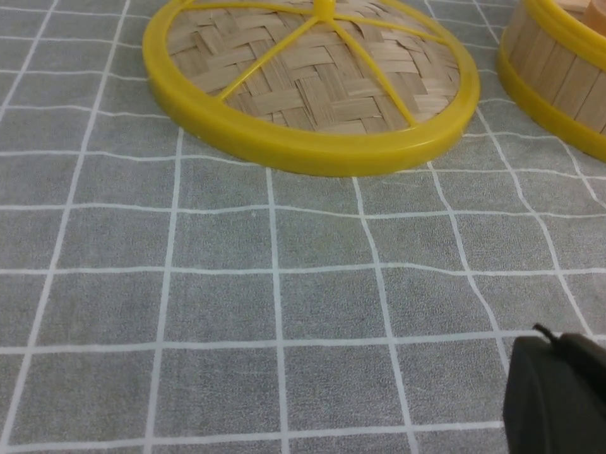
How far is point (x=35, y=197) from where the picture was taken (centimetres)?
Estimated at 27.5 centimetres.
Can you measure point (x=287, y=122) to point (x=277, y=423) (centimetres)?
Somewhere around 16.5 centimetres.
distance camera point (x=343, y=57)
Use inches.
Its depth is about 13.5 inches.
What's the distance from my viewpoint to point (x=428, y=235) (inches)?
Point (x=428, y=235) sits about 11.4 inches away.
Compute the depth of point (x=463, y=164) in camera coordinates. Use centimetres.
Depth: 33.6 centimetres.
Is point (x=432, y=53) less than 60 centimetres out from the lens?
yep
